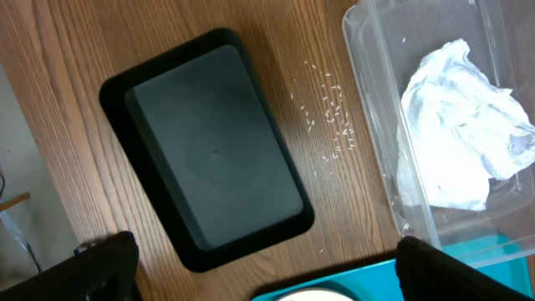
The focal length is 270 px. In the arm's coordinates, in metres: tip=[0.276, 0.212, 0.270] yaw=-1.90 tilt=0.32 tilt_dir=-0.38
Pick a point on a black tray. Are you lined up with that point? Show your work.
Black tray: at (186, 109)
Where the gripper would land: (264, 148)
Offset right in the picture ≈ -0.104 m
Offset up in the picture ≈ 0.051 m
Picture right, in the arm's axes = (cos(yaw), sin(yaw)) = (cos(-1.90), sin(-1.90)) = (-0.323, -0.946)
Picture up, in the arm's axes = (-sin(yaw), cos(yaw)) = (0.946, -0.323)
Move = offset right × picture right + offset up × picture up = -0.104 × (-0.323, -0.946) + 0.051 × (0.946, -0.323) = (0.082, 0.082) m
New position = tip + move = (0.276, 0.212) + (0.082, 0.082) = (0.358, 0.294) m
Length of the move = √(0.082² + 0.082²) = 0.116 m
Lined up (within 0.02 m)? 0.116 ≥ 0.02, so no
